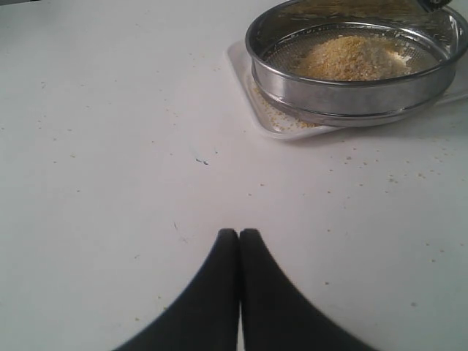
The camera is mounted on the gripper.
Prompt: If I'm looking through this camera, how far away is the sieve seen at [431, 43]? A rough figure will do.
Response: 15 inches

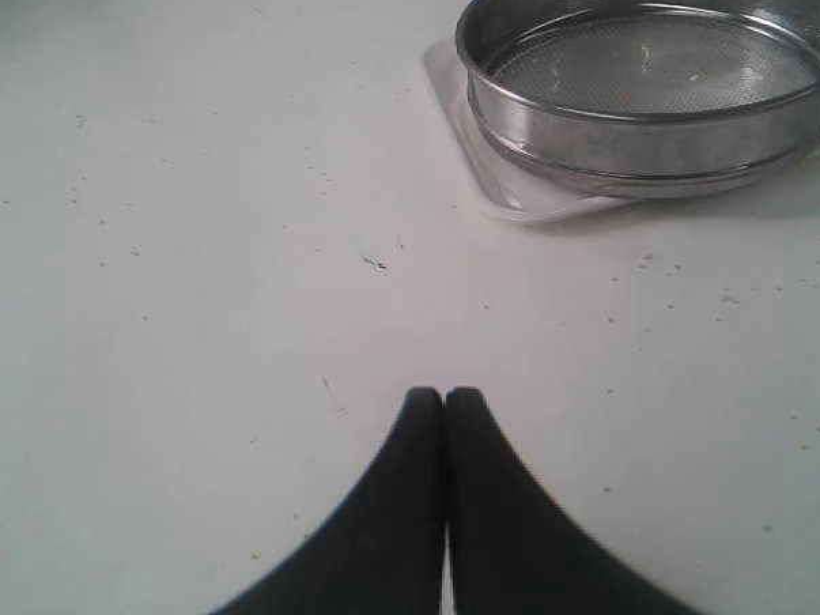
Prompt: If I'm looking through this camera, how far away is the sieve? A rough figure will do.
Response: 16 inches

